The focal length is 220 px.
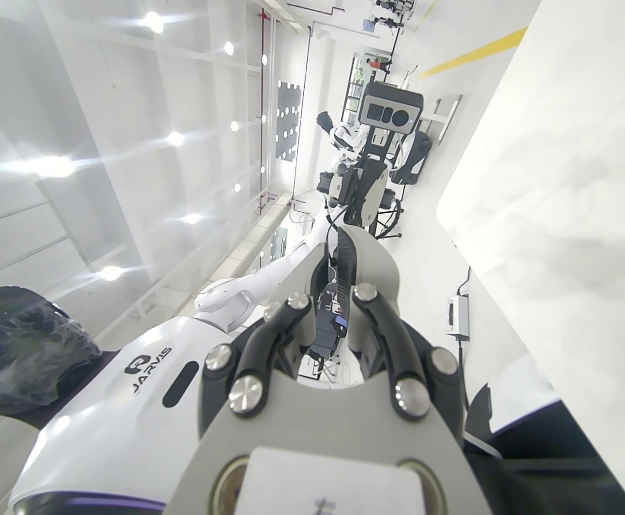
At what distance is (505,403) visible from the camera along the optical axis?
64.5cm

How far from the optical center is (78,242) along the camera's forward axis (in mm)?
3932

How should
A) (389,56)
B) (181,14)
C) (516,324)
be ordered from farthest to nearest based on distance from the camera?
(389,56)
(181,14)
(516,324)

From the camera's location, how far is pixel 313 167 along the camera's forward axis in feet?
27.682

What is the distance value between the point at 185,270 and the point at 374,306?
718.1cm

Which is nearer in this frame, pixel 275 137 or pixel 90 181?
pixel 90 181

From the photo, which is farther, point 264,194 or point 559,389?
point 264,194

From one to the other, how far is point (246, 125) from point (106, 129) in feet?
12.416

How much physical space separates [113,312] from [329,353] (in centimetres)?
473.9

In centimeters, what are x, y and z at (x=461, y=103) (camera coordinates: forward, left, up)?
(220.4, -132.1, 139.7)

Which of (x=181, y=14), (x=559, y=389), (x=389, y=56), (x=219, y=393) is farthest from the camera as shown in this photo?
(x=389, y=56)

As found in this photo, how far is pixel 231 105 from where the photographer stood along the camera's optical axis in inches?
248.79

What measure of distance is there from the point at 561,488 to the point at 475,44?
3228mm

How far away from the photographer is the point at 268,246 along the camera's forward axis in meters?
8.169

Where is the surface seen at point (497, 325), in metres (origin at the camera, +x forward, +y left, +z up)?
(1.135, -0.866, -0.440)

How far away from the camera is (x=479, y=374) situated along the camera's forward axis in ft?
3.858

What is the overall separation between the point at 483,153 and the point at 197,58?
7089 millimetres

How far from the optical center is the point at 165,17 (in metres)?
4.370

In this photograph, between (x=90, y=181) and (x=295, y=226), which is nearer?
(x=90, y=181)

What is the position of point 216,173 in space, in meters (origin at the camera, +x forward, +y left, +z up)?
(6.298, 3.349, 1.950)

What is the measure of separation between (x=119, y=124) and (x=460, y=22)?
18.996ft

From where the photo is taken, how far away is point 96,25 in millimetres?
3496

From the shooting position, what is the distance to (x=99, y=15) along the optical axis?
137.54 inches
